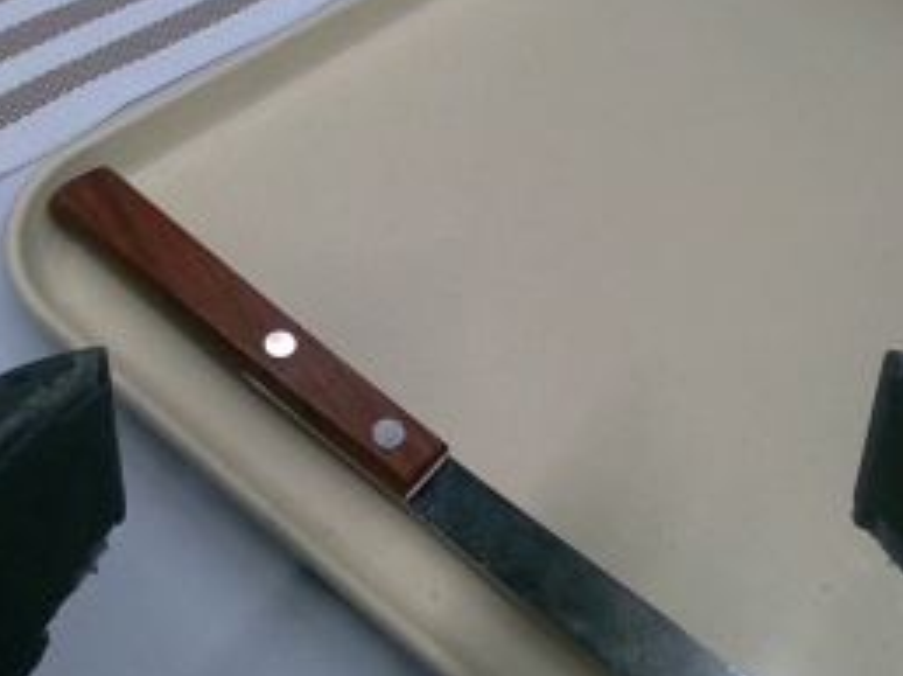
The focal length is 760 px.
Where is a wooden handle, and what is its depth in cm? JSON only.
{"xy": [274, 352], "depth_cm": 14.4}
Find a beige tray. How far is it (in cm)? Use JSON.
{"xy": [691, 152], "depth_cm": 21.9}
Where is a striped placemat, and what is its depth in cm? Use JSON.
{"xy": [19, 15], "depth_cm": 21.3}
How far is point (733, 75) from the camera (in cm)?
24.7
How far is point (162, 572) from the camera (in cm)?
13.1
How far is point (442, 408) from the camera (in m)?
0.156
